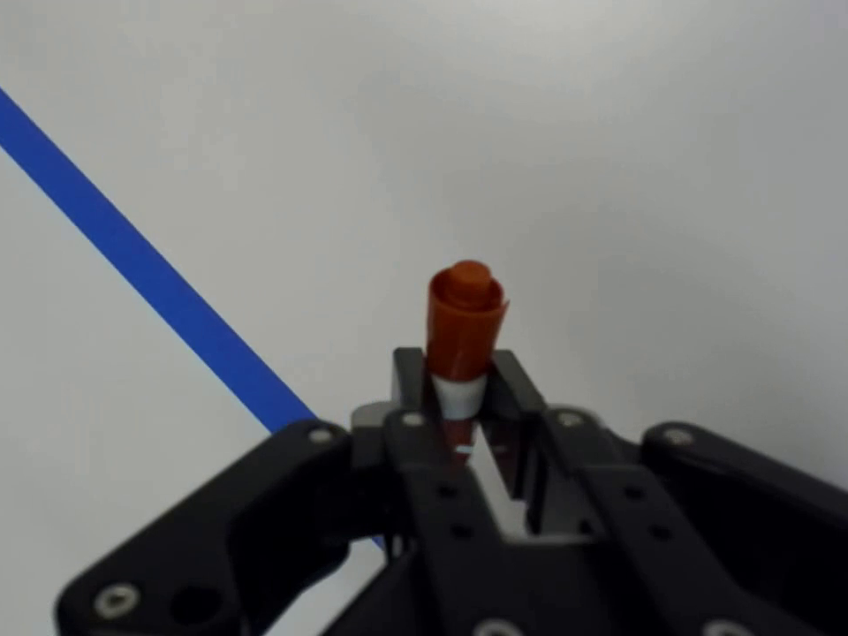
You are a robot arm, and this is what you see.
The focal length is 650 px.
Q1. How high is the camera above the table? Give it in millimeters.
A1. It's 280 millimeters up.

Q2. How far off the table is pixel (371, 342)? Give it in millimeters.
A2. It's 0 millimeters up.

